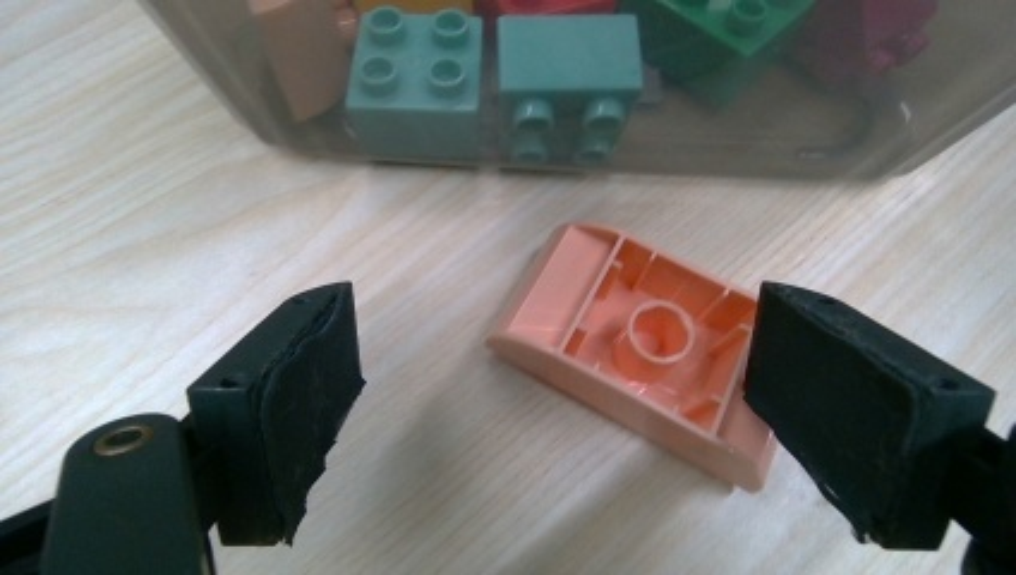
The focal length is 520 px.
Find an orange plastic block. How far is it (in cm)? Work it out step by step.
Location: (621, 327)
Edges: (619, 423), (701, 274)
Apparent size = √((701 − 619)² + (423 − 274)²) = 170 px
Real size ≈ 3.6 cm
Distance from the camera = focal length × real size / apparent size = 520 × 3.6 / 170 = 11.0 cm
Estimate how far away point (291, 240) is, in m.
0.136
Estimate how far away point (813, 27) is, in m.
0.094
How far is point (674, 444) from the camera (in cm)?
10.8
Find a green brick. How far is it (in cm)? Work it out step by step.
Location: (413, 82)
Edges: (351, 83), (480, 83)
Apparent size = 480 − 351 = 129 px
Real size ≈ 2.9 cm
Distance from the camera = focal length × real size / apparent size = 520 × 2.9 / 129 = 11.7 cm
